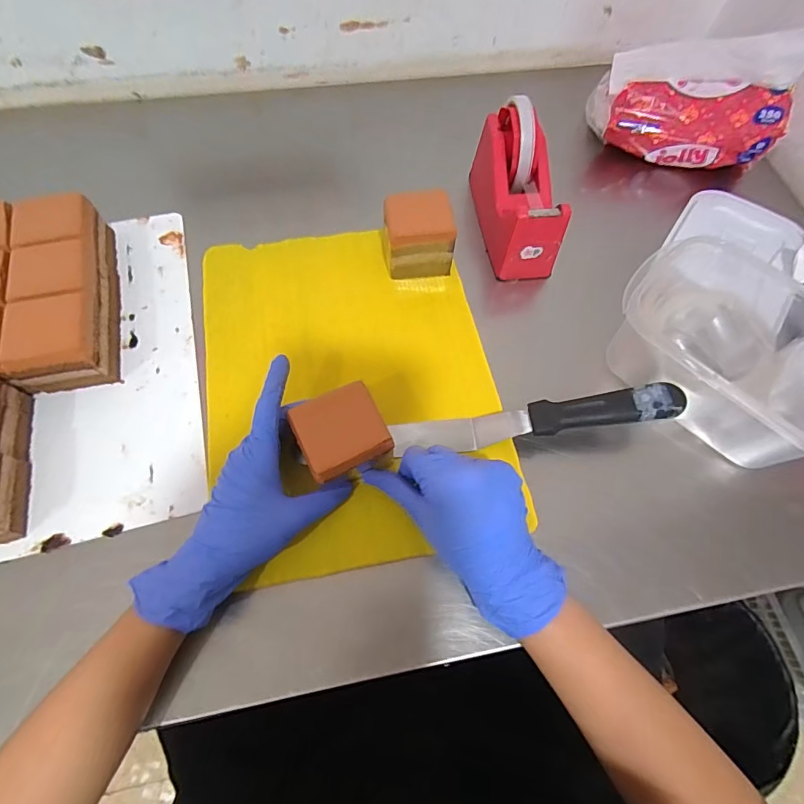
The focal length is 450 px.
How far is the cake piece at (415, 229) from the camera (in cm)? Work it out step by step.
Endpoints: (420, 191), (420, 278)
Actual size: about 8.5 cm
Apparent size = 278 - 191 = 87 px
Depth = focal length * actual size / apparent size = 450 * 8.5 / 87 = 44.0 cm
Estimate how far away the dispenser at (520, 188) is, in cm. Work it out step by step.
Endpoints: (493, 113), (542, 279)
Actual size: about 17.2 cm
Apparent size = sqrt((542 - 493)^2 + (279 - 113)^2) = 173 px
Depth = focal length * actual size / apparent size = 450 * 17.2 / 173 = 44.7 cm
